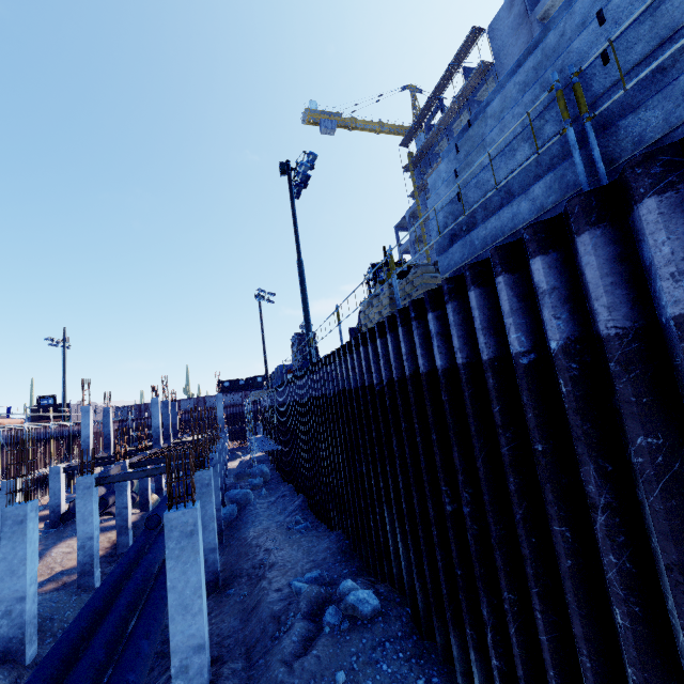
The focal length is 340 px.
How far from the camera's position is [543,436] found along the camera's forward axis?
358 cm

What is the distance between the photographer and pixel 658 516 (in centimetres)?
262

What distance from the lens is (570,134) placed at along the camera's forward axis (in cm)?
335

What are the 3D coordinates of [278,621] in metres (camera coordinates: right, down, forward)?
(-1.42, 6.25, 7.64)

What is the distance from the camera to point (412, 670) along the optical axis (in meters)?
5.64

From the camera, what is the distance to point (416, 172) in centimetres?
4766

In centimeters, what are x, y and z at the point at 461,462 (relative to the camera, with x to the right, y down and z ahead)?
(171, 173, 491)

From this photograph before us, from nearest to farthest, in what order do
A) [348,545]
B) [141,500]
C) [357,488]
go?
[357,488] < [348,545] < [141,500]

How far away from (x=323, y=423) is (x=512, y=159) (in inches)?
393

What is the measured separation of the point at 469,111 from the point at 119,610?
46.9 metres

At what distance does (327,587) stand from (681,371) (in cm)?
878

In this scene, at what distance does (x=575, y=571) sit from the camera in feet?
11.0

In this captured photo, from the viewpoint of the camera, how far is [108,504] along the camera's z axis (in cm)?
2231

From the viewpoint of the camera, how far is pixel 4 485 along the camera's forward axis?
17484mm

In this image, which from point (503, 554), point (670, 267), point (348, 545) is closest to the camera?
point (670, 267)

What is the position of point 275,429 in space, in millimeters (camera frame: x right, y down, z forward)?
(-5139, 6701, 26312)

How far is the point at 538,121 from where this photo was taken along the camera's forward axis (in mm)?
4082

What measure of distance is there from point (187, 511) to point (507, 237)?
294 inches

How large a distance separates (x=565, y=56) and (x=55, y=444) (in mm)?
44918

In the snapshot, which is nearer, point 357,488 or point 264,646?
point 264,646

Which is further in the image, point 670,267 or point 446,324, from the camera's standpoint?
point 446,324

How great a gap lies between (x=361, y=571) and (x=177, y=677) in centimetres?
444

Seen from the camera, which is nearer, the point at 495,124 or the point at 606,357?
the point at 606,357
